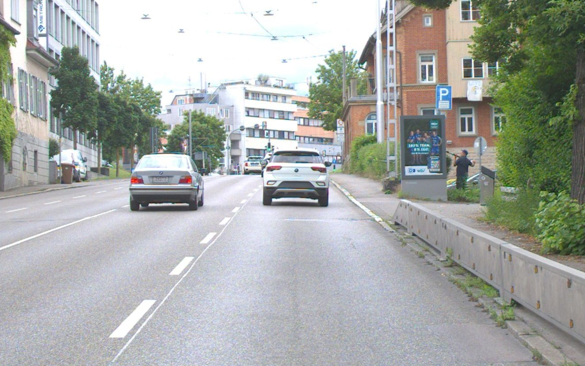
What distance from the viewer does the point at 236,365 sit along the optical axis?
10879 millimetres

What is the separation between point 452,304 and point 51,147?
5801cm

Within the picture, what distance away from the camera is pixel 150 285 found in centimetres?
1674

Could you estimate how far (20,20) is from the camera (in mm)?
65050

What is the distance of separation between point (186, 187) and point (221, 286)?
19042mm

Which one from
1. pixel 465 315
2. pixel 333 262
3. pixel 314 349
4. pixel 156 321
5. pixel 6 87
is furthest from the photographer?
pixel 6 87

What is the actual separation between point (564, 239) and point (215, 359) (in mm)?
10127

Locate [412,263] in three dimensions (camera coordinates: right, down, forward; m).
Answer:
(1.60, 1.07, 20.41)

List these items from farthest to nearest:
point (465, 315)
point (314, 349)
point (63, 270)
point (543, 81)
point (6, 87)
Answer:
point (6, 87) > point (543, 81) > point (63, 270) > point (465, 315) > point (314, 349)

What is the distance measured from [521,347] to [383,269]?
7659 mm

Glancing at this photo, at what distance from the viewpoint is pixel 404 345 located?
475 inches

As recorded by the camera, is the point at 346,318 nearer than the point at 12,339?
No

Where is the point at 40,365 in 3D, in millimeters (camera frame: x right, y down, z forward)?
(-1762, 1266, 10693)

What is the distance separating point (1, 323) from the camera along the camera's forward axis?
13072mm

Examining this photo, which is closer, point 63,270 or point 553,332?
point 553,332

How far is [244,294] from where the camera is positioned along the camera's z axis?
623 inches

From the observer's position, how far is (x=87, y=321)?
43.4 feet

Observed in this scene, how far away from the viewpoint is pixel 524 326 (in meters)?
12.8

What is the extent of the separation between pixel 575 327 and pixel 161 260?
379 inches

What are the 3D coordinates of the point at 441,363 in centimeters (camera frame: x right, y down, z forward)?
(109, 130, 1113)

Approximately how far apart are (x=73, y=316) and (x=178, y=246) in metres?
9.68

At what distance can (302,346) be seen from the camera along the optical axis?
11.8m

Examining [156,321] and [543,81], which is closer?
[156,321]
